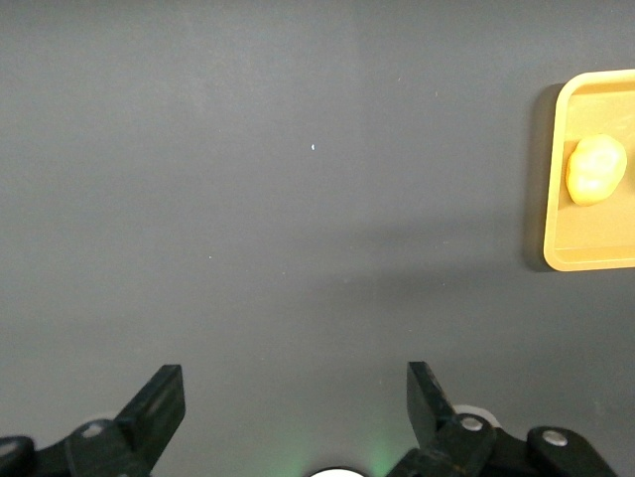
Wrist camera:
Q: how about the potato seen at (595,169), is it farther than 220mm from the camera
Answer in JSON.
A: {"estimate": true}
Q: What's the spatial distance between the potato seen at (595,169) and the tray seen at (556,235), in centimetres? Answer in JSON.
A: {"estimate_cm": 10.1}
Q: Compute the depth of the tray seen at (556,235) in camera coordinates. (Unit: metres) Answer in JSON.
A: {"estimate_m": 0.537}
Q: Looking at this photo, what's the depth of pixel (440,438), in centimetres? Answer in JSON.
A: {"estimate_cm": 10.2}
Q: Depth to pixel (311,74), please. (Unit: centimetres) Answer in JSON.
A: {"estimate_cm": 48.9}
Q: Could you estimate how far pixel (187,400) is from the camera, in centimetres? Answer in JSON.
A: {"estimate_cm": 60.2}
